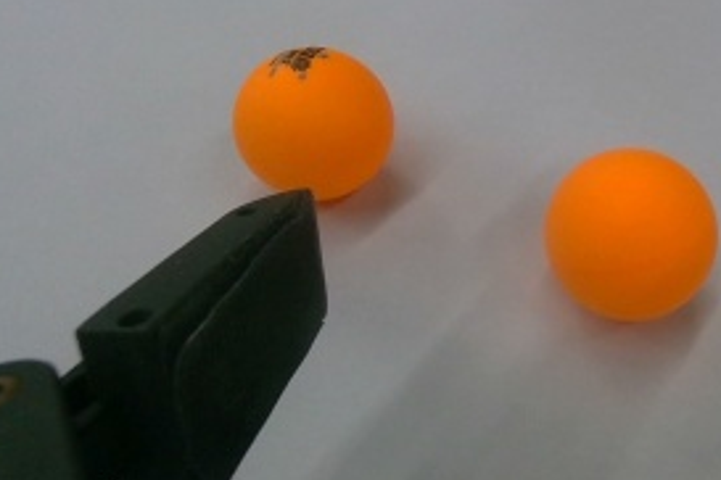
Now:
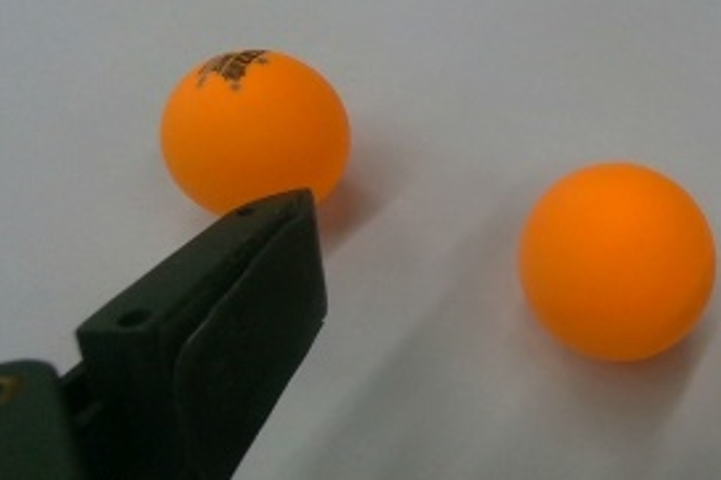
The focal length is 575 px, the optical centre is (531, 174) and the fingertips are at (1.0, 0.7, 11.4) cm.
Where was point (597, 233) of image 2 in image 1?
[615, 208]
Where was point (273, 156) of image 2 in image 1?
[331, 139]
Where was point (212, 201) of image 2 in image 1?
[275, 179]
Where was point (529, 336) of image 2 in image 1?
[550, 306]
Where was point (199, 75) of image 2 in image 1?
[271, 65]
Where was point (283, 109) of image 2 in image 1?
[341, 97]
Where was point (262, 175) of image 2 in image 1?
[317, 158]
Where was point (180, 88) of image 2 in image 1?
[254, 76]
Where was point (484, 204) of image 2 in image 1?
[511, 190]
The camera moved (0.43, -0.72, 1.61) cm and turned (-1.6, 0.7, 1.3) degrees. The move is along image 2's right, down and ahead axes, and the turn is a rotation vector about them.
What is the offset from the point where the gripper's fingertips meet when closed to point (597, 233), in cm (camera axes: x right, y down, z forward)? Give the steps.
In image 1: (615, 208)
Lens distortion: small
Without the rotation = (615, 208) rotated by (1.6, -0.7, -1.3) degrees = (608, 190)
Shift in y = 190 - 233 = -43 px
Pixels from centre = 190 - 174 = 16 px
Depth = (focal length * move down - pixels from centre * move ahead) / shift = (575 * (-0.72) - 16 * 1.61) / (-43) = (-414 - 25.76) / (-43) = -439.76 / (-43) = 10.2 cm
Right of the camera = (x - centre x) * depth / focal length = (597 - 531) * 10.2 / 575 = 1.2 cm
Down from the camera = (y - centre y) * depth / focal length = (233 - 174) * 10.2 / 575 = 1.0 cm
From the fingertips = (right, down, depth) - fingertips = (1.2, 1.0, 10.2) - (1.0, 0.7, 11.4) = (0.2, 0.3, -1.2) cm
Is that point where the fingertips would close? yes
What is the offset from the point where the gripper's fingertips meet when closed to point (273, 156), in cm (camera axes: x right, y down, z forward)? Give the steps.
In image 1: (331, 139)
Lens distortion: small
Without the rotation = (331, 139) rotated by (1.6, -0.7, -1.3) degrees = (322, 127)
Shift in x = 322 - 273 = 49 px
Pixels from centre = 322 - 531 = -209 px
Depth = (focal length * move right - pixels from centre * move ahead) / shift = (575 * 0.43 - (-209) * 1.61) / 49 = (247.25 - (-336.49)) / 49 = 583.74 / 49 = 11.9 cm
Right of the camera = (x - centre x) * depth / focal length = (273 - 531) * 11.9 / 575 = -5.3 cm
Down from the camera = (y - centre y) * depth / focal length = (156 - 174) * 11.9 / 575 = -0.4 cm
From the fingertips = (right, down, depth) - fingertips = (-5.3, -0.4, 11.9) - (1.0, 0.7, 11.4) = (-6.3, -1.1, 0.5) cm
Is that point where the fingertips would close? no
